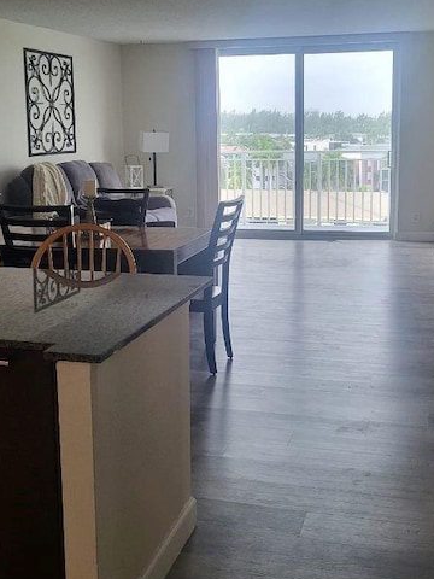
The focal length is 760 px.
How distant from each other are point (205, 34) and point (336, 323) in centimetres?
443

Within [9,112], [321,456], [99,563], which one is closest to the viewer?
[99,563]

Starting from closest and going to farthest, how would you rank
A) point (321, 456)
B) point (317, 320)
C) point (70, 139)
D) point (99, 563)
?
point (99, 563)
point (321, 456)
point (317, 320)
point (70, 139)

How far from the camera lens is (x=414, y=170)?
345 inches

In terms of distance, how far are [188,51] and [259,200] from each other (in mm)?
2048

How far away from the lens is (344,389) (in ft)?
13.2

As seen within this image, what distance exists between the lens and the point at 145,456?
7.43 ft

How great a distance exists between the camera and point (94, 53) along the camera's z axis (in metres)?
8.87

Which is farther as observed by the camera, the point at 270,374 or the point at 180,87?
the point at 180,87

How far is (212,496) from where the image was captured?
9.60 feet

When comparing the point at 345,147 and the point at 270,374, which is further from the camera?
the point at 345,147

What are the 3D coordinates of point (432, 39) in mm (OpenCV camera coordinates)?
(2415, -2808, 8385)

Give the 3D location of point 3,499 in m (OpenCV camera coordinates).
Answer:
(-0.58, 0.57, 2.08)

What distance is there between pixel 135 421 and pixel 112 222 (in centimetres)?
309

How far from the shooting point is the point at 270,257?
7.92 metres

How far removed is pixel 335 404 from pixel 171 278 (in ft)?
4.78

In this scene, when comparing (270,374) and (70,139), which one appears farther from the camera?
(70,139)

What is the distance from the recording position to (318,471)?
3.10 metres

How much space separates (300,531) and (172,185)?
291 inches

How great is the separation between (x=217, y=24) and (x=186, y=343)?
571 centimetres

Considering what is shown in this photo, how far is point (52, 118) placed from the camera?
312 inches

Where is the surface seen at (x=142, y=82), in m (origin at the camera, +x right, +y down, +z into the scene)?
(-0.95, -2.65, 9.56)

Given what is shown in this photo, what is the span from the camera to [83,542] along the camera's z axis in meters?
1.96
